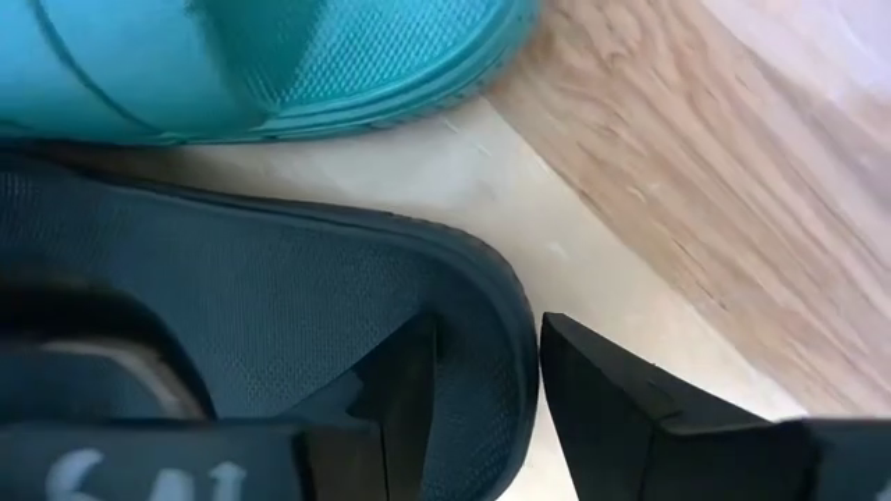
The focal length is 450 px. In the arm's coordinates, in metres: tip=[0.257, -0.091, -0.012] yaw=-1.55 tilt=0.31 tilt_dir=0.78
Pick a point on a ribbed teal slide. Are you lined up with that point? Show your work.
Ribbed teal slide: at (134, 71)
Where the gripper would land: (491, 333)
Error right in the picture: about -0.066 m
Error up in the picture: about 0.056 m
Picture right, in the arm's axes = (cos(yaw), sin(yaw)) = (cos(-1.55), sin(-1.55)) = (0.021, -1.000)
Picture up, in the arm's axes = (-sin(yaw), cos(yaw)) = (1.000, 0.021)
Move = error right * picture right + error up * picture up = -0.066 * (0.021, -1.000) + 0.056 * (1.000, 0.021) = (0.055, 0.067) m
New position = tip + move = (0.257, -0.091) + (0.055, 0.067) = (0.312, -0.024) m
Length of the move = sqrt(0.055^2 + 0.067^2) = 0.087 m
Lined up (within 0.02 m)? 0.087 >= 0.02, so no
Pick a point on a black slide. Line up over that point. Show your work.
Black slide: at (270, 350)
Where the gripper would land: (491, 333)
Error right in the picture: about -0.056 m
Error up in the picture: about -0.007 m
Picture right, in the arm's axes = (cos(yaw), sin(yaw)) = (cos(-1.55), sin(-1.55)) = (0.021, -1.000)
Picture up, in the arm's axes = (-sin(yaw), cos(yaw)) = (1.000, 0.021)
Move = error right * picture right + error up * picture up = -0.056 * (0.021, -1.000) + (-0.007) * (1.000, 0.021) = (-0.008, 0.056) m
New position = tip + move = (0.257, -0.091) + (-0.008, 0.056) = (0.249, -0.035) m
Length of the move = sqrt((-0.008)^2 + 0.056^2) = 0.057 m
Lined up to begin with (within 0.02 m)? 0.057 >= 0.02, so no
